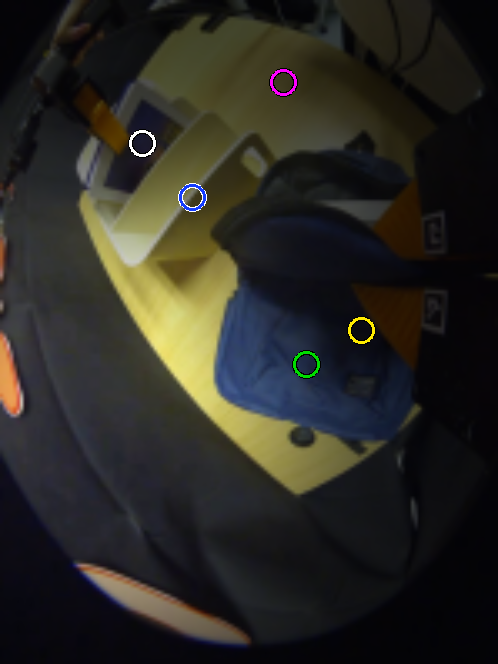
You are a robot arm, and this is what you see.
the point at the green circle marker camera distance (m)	0.30
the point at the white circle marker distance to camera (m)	0.21
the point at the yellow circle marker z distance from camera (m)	0.27
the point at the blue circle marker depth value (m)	0.23
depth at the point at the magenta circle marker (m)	0.26
